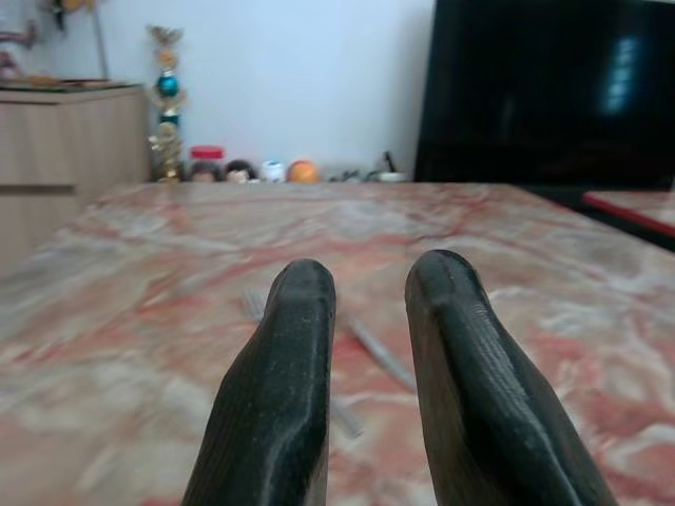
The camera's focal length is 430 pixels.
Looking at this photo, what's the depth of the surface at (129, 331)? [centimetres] 37.0 centimetres
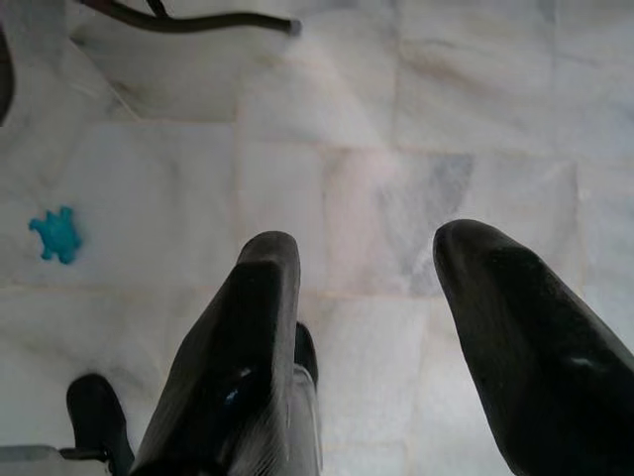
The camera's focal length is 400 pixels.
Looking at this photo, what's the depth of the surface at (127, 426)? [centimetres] 61.9 centimetres
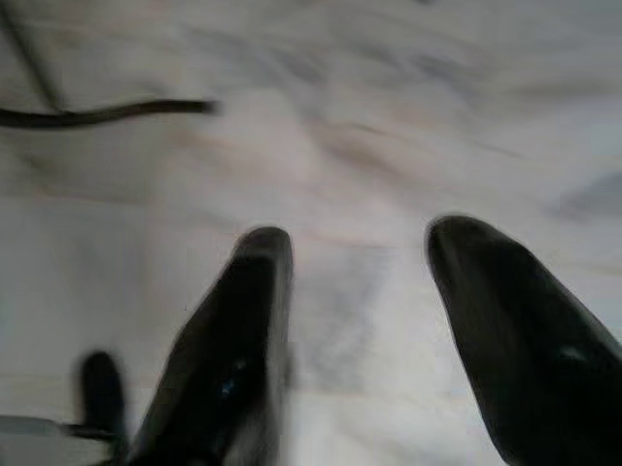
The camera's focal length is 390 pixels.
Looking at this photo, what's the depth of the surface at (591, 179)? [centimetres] 80.3 centimetres
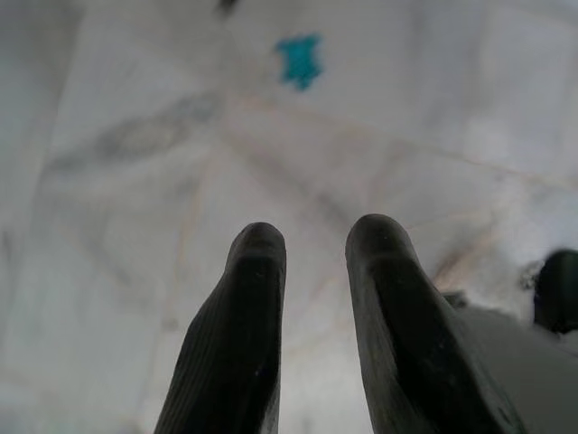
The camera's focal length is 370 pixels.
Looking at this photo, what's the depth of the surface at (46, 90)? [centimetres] 84.9 centimetres
